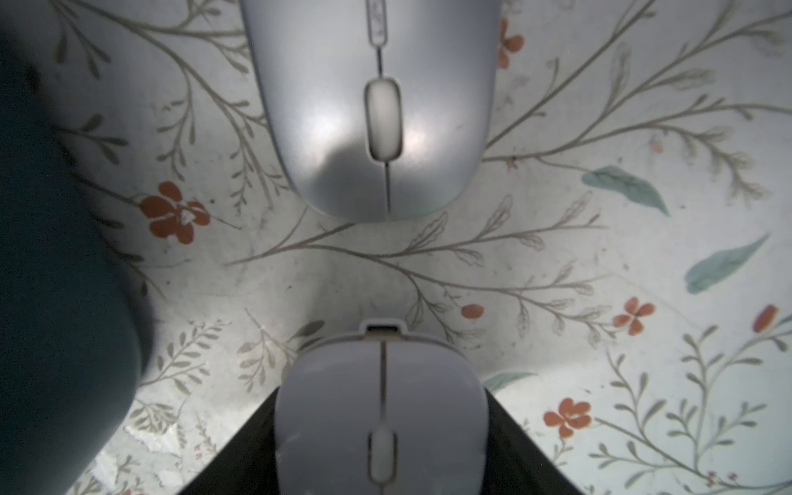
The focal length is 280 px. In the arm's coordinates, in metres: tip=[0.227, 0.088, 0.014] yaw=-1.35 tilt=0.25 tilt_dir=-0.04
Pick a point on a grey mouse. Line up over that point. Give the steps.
Grey mouse: at (378, 74)
Where the gripper would land: (384, 378)
Error right in the picture ≈ -0.004 m
Error up in the picture ≈ 0.090 m
Picture right, in the arm's axes = (cos(yaw), sin(yaw)) = (cos(-1.35), sin(-1.35)) = (0.219, -0.976)
Picture up, in the arm's axes = (-sin(yaw), cos(yaw)) = (0.976, 0.219)
Move = error right × picture right + error up × picture up = -0.004 × (0.219, -0.976) + 0.090 × (0.976, 0.219) = (0.087, 0.024) m
Target = tip + move = (0.227, 0.088) + (0.087, 0.024) = (0.314, 0.112) m
Length of the move = √(0.087² + 0.024²) = 0.090 m
Lined up before the move (within 0.02 m)? 0.090 ≥ 0.02, so no
